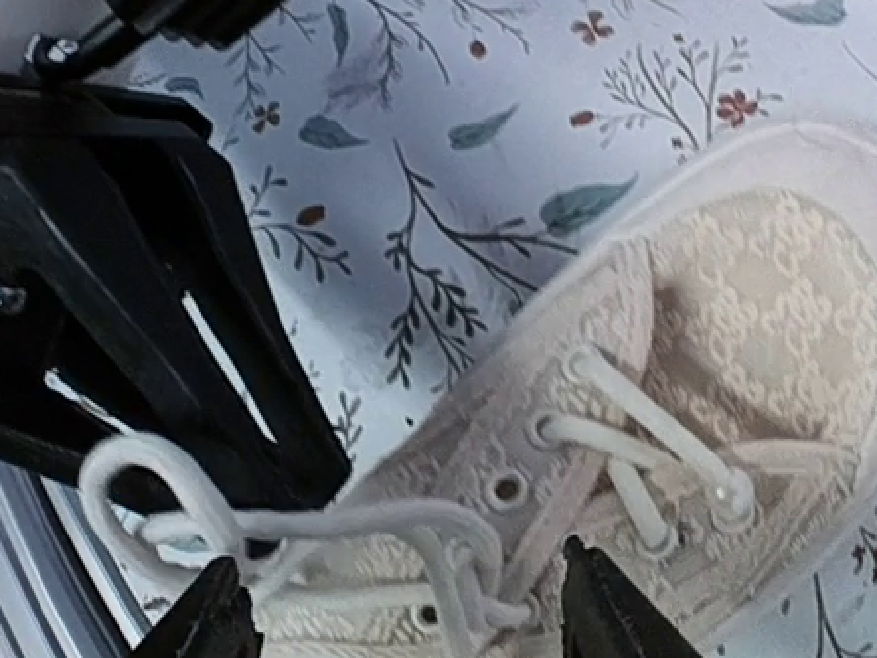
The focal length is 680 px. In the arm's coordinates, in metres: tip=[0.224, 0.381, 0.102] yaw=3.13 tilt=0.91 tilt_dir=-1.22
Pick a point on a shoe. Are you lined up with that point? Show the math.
Shoe: at (708, 394)
Spot straight below the gripper: (470, 568)
Offset right in the image ~ 0.047 m
Offset up in the image ~ 0.033 m
Image right, in the arm's axes = (cos(yaw), sin(yaw)) = (cos(3.13), sin(3.13)) = (-1.000, 0.012)
Image up, in the arm's axes = (-sin(yaw), cos(yaw)) = (-0.012, -1.000)
Move = offset right * image right + offset up * image up = 0.047 * (-1.000, 0.012) + 0.033 * (-0.012, -1.000) = (-0.047, -0.032) m
Goal = tip + move = (0.224, 0.381) + (-0.047, -0.032) = (0.177, 0.349) m
Distance to move = sqrt((-0.047)**2 + (-0.032)**2) = 0.057 m
Lined up (within 0.02 m)? 0.057 >= 0.02, so no
